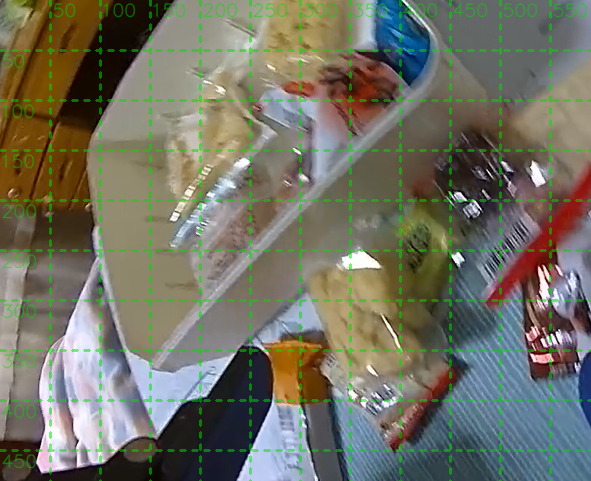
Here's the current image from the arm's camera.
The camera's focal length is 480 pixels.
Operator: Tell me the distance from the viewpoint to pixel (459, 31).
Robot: The z-distance from the camera to pixel (459, 31) is 0.269 m.
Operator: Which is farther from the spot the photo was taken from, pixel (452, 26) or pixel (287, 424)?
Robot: For pixel (452, 26) versus pixel (287, 424), the deeper object is pixel (287, 424).
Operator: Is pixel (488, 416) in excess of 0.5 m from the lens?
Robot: no
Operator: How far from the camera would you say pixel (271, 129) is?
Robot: The camera sees pixel (271, 129) at a depth of 0.319 m.
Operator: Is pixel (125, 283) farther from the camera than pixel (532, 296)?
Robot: yes
